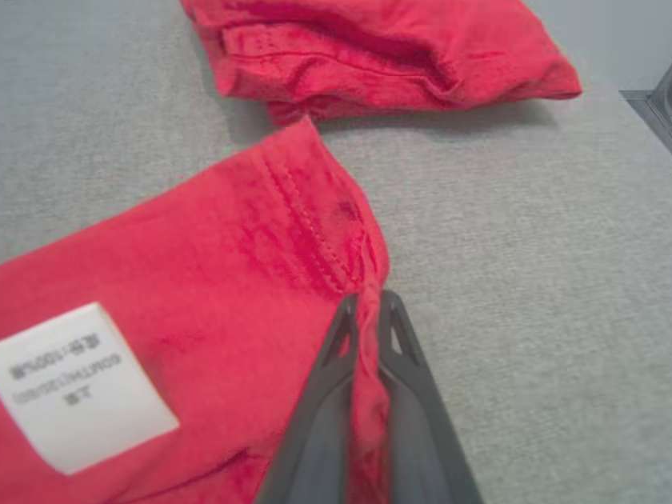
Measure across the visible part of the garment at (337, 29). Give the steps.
Actual size ≈ 14.5 cm
Opposite edges: (201, 40), (532, 14)
Apparent size = √((532 − 201)² + (40 − 14)²) = 332 px
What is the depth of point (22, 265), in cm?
11.9
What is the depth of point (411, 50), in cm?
15.5
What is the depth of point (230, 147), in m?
0.164
